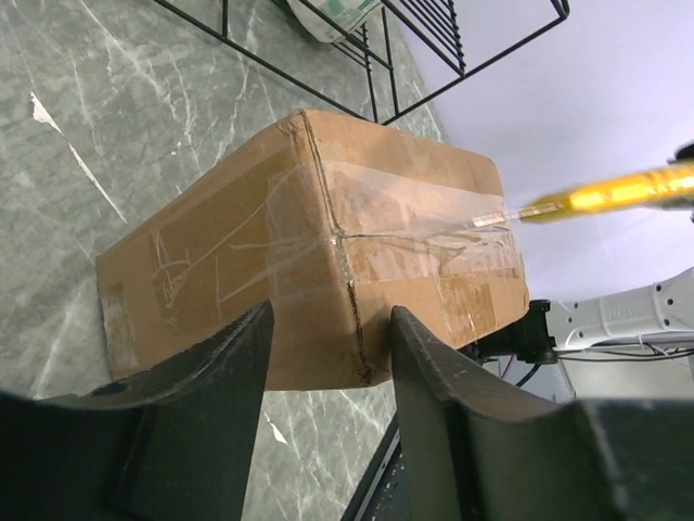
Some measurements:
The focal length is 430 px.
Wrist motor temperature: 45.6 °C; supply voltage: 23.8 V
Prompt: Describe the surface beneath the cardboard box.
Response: It is a grey, marble-patterned surface with pale veins.

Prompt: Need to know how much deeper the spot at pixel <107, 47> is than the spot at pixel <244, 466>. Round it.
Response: 20 centimetres

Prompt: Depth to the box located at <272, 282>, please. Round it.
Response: 16 centimetres

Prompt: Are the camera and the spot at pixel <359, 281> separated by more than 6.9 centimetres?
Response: Yes

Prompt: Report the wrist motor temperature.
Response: 45.6 °C

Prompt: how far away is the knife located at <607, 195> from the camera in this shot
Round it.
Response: 11 centimetres

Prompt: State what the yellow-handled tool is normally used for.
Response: Cutting things, such as packing tape

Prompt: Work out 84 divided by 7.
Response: 12

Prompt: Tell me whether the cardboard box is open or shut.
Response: The cardboard box is shut.

